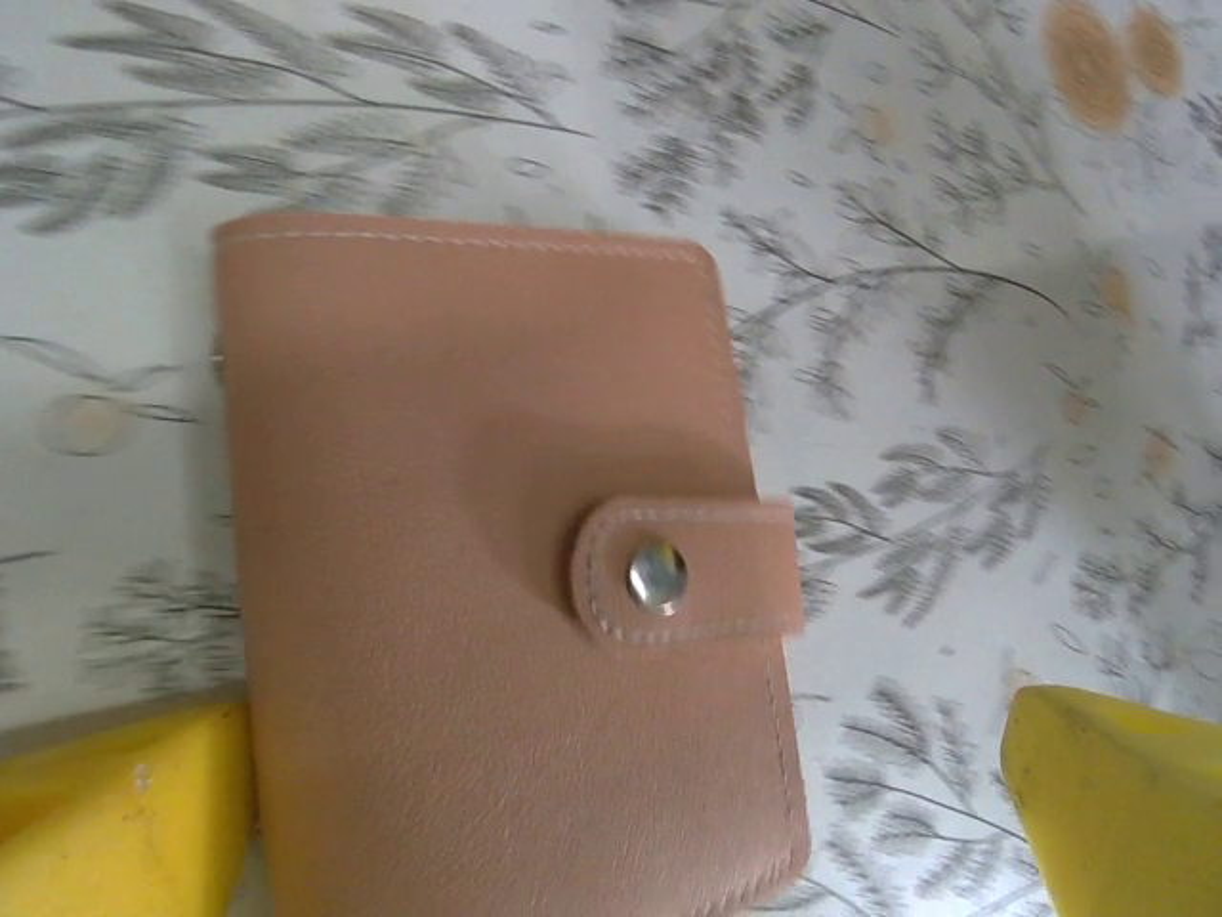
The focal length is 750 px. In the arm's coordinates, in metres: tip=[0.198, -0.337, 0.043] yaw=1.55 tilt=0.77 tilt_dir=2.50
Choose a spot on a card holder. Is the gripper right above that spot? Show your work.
Card holder: pixel (480, 575)
Spot straight below the gripper: (607, 723)
Gap right in the image ≈ -0.016 m
Gap up in the image ≈ 0.021 m
Image right, in the arm's axes = (cos(yaw), sin(yaw)) = (cos(1.55), sin(1.55)) = (0.021, 1.000)
Image up, in the arm's axes = (-sin(yaw), cos(yaw)) = (-1.000, 0.021)
Move = gap right * image right + gap up * image up = -0.016 * (0.021, 1.000) + 0.021 * (-1.000, 0.021) = (-0.021, -0.016) m
Goal = tip + move = (0.198, -0.337) + (-0.021, -0.016) = (0.177, -0.353) m
Distance to move = sqrt((-0.021)^2 + (-0.016)^2) = 0.026 m
Lined up (within 0.02 m)? 0.026 >= 0.02, so no
